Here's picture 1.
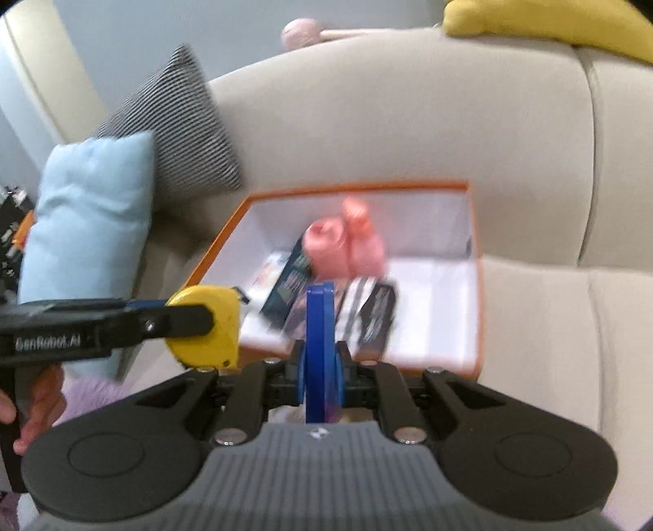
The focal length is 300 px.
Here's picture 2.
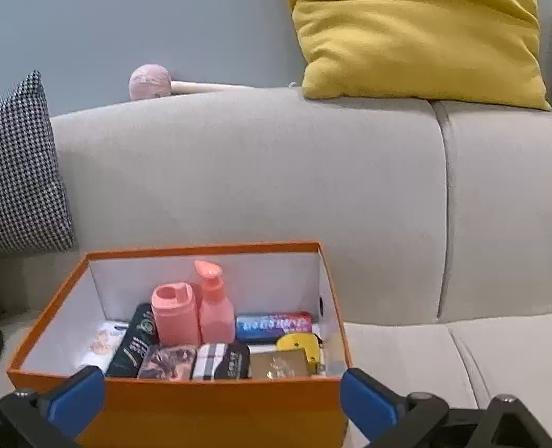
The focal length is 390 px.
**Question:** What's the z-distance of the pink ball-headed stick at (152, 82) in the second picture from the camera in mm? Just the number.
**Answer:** 575

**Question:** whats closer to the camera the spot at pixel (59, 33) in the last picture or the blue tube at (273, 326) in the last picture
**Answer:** blue tube at (273, 326) in the last picture

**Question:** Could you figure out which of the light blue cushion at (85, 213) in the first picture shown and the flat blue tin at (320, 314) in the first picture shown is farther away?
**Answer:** light blue cushion

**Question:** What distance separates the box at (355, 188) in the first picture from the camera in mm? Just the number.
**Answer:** 335

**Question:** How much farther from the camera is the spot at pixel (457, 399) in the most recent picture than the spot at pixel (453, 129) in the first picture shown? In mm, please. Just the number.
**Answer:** 66

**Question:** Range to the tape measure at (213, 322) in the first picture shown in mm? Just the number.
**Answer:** 177

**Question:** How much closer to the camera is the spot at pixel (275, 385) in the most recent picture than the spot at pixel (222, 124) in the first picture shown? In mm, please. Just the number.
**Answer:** 159

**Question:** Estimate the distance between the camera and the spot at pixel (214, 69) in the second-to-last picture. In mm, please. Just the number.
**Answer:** 527

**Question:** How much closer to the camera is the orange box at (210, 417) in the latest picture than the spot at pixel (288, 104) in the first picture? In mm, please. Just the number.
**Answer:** 91

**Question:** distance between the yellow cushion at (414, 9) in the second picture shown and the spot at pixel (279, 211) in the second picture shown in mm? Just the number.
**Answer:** 295

